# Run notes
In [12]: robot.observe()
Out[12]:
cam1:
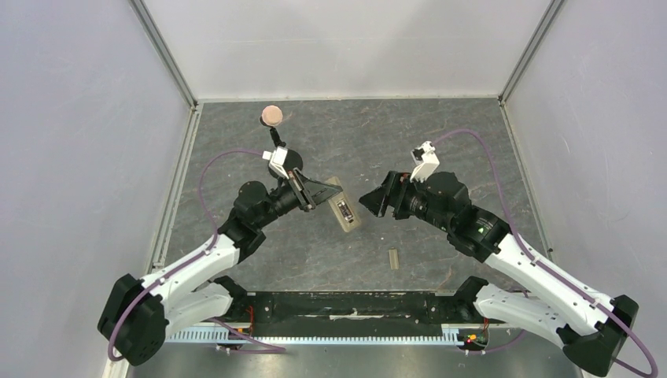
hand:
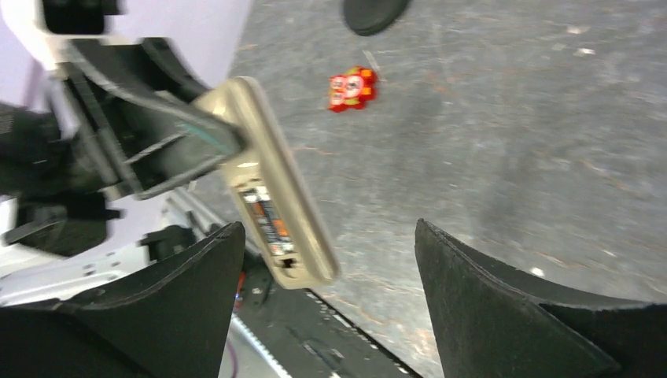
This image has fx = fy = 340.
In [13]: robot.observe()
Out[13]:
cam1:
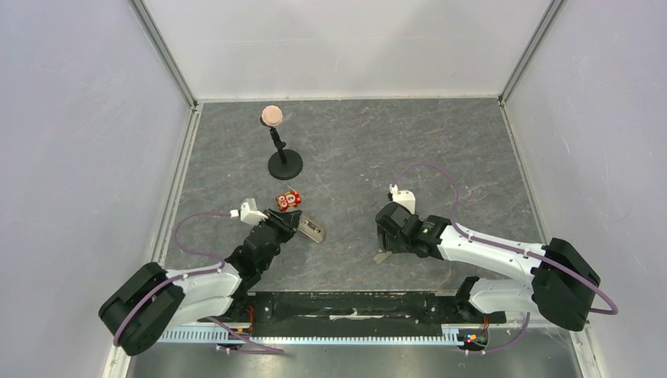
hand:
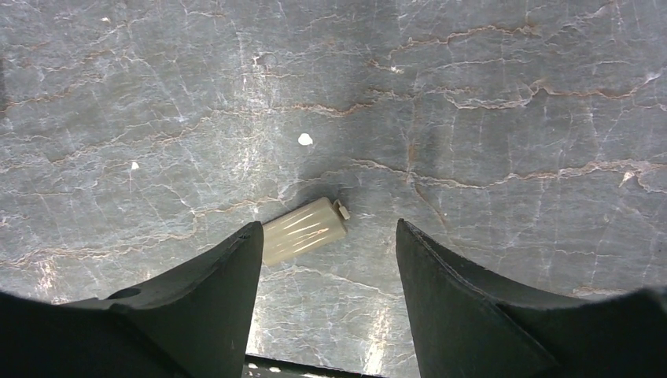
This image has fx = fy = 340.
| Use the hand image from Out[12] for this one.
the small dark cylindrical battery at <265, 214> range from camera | 20.1 centimetres |
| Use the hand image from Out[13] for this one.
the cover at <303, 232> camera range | 18.6 centimetres |
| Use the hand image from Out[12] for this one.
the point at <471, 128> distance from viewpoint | 36.1 centimetres |
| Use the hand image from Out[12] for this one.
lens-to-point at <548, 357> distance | 5.9 centimetres |
